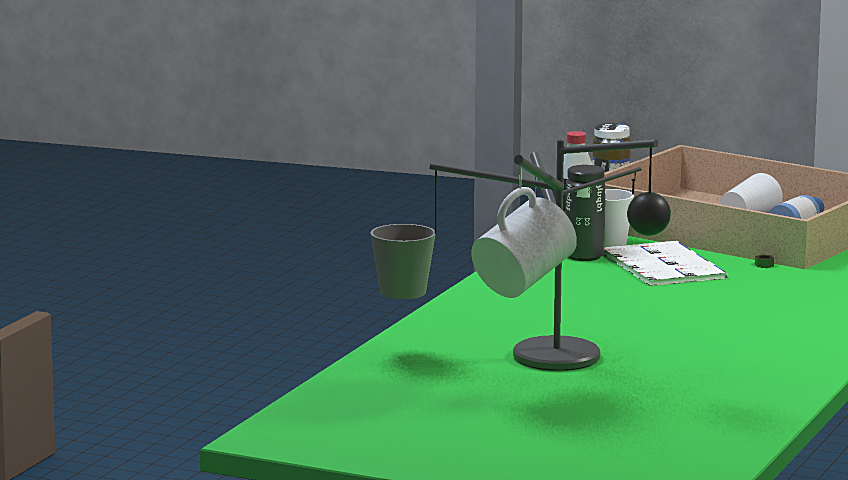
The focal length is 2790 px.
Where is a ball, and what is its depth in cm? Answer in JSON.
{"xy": [648, 213], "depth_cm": 357.9}
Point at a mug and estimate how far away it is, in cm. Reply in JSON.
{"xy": [523, 244], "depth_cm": 355.5}
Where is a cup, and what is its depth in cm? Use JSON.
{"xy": [754, 194], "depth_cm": 438.6}
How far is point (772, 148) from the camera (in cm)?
710.5
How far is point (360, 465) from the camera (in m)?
3.363
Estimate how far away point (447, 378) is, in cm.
368.1
